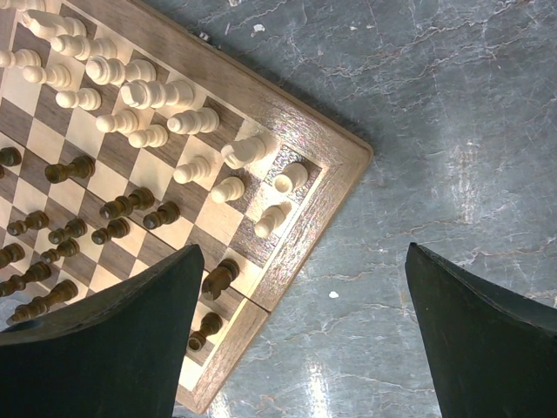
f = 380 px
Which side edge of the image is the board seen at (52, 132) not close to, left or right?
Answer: Right
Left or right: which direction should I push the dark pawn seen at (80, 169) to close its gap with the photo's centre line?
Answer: Right
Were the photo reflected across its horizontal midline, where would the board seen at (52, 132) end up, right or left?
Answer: Left
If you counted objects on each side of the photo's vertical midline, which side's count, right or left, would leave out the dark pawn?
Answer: Right
